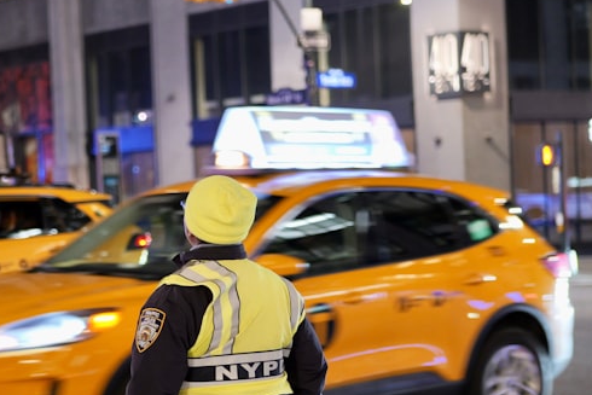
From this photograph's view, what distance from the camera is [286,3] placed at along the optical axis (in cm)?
3618

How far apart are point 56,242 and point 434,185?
19.5ft

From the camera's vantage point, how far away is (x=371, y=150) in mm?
10756

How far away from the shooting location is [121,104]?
41.9m

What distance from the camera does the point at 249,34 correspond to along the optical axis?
3769 centimetres

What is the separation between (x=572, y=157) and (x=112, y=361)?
29.0 metres

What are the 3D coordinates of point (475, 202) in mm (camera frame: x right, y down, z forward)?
(1225, 35, 10101)

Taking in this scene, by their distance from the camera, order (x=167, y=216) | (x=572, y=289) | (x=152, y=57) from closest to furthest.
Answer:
(x=167, y=216) < (x=572, y=289) < (x=152, y=57)

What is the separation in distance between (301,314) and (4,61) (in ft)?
141

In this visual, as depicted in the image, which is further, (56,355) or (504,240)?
(504,240)

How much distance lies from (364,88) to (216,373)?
31218 millimetres

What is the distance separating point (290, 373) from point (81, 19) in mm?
39357

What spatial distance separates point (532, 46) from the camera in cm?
3503

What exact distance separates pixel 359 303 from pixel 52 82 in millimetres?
36021

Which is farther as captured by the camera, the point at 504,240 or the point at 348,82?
the point at 348,82

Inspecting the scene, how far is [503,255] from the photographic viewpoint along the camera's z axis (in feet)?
32.8

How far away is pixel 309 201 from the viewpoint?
29.9 feet

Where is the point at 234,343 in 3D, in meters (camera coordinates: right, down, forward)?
(-0.19, 0.45, 4.47)

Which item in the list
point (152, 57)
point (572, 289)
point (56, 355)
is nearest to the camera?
point (56, 355)

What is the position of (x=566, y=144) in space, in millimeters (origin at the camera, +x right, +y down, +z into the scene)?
(6492, -1275, 35765)

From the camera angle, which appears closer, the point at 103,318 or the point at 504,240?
the point at 103,318

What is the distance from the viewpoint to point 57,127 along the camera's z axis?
43.7 metres

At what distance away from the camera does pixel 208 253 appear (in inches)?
178
